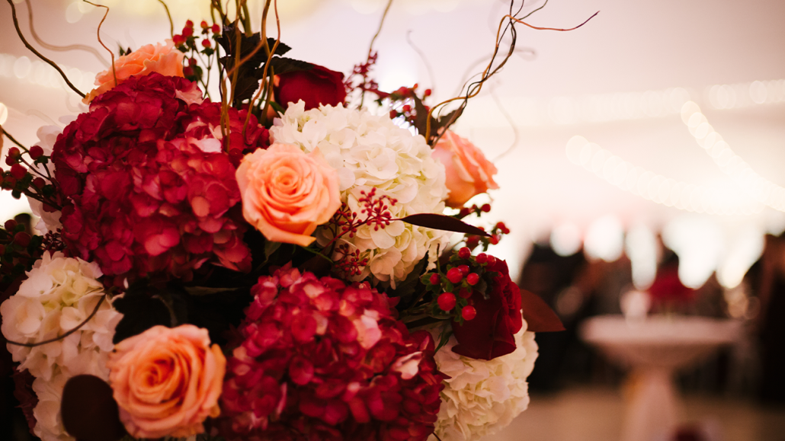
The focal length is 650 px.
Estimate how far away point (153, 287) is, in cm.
45.3
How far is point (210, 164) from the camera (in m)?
0.449
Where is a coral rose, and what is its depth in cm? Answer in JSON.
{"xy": [166, 381], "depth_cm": 40.5}
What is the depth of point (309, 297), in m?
0.448
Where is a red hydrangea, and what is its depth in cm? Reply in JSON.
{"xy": [154, 180], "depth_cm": 44.3}
